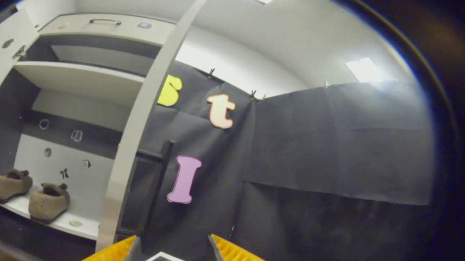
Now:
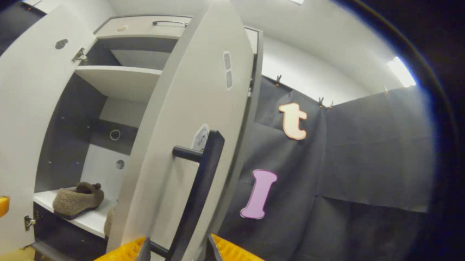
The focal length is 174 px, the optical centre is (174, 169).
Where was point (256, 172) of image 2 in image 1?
[179, 158]
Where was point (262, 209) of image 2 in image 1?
[188, 194]
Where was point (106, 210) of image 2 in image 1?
[31, 194]
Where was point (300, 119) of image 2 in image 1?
[228, 109]
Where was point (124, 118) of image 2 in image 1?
[55, 109]
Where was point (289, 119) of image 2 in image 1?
[217, 109]
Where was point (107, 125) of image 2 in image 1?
[38, 115]
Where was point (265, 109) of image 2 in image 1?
[193, 100]
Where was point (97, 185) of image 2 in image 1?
[25, 172]
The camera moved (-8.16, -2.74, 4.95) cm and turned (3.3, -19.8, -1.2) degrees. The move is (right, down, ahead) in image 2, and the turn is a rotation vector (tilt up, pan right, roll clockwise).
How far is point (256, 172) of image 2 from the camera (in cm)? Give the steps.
Same point in image 1: (179, 158)
Lens distortion: too large to triangulate
Estimated depth ≈ 89.4 cm
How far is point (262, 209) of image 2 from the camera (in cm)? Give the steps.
Same point in image 1: (188, 194)
Lens distortion: too large to triangulate
Estimated depth ≈ 88.6 cm
